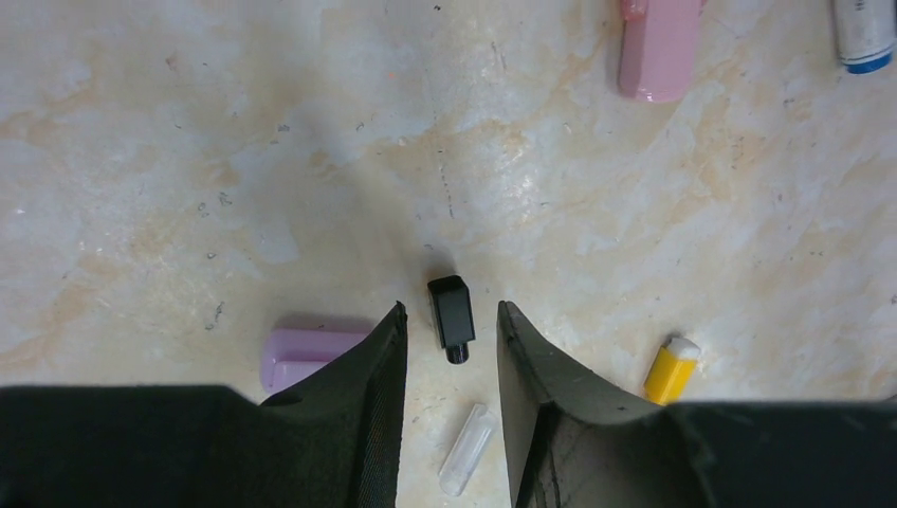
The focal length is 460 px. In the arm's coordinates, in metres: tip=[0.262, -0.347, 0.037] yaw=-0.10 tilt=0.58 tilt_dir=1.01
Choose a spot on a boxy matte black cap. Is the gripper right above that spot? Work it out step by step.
Boxy matte black cap: at (452, 315)
Where the gripper would land: (446, 297)
Error right in the picture ≈ 0.002 m
Error up in the picture ≈ -0.008 m
Picture right, in the arm's axes = (cos(yaw), sin(yaw)) = (cos(-0.10), sin(-0.10)) = (0.995, -0.100)
Picture up, in the arm's axes = (-sin(yaw), cos(yaw)) = (0.100, 0.995)
Move = error right × picture right + error up × picture up = 0.002 × (0.995, -0.100) + (-0.008) × (0.100, 0.995) = (0.001, -0.008) m
Goal = tip + move = (0.262, -0.347) + (0.001, -0.008) = (0.263, -0.355) m
Distance to move = √(0.001² + (-0.008)²) = 0.008 m
Lined up (within 0.02 m)? 0.008 < 0.02, so yes
